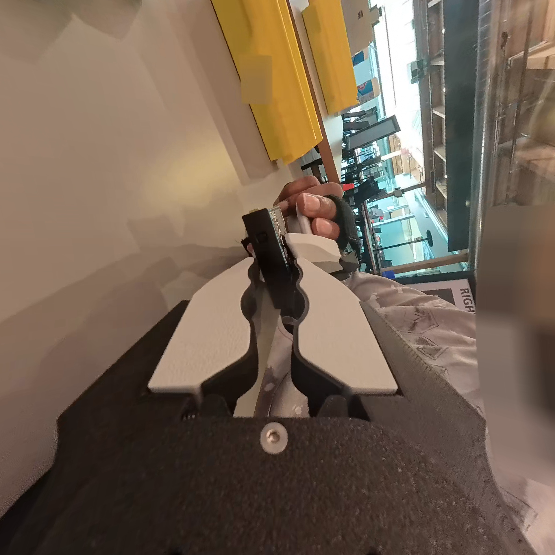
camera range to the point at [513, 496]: 8 inches
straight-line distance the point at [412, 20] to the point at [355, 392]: 262 inches
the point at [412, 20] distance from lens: 164 inches
